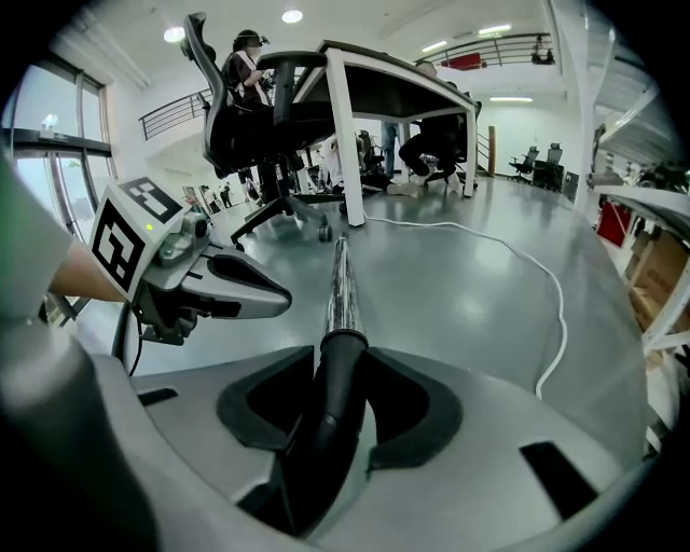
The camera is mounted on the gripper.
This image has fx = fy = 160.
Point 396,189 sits 1.256m from the camera.
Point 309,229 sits 0.783m from the camera.
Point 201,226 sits 0.132m from the camera.
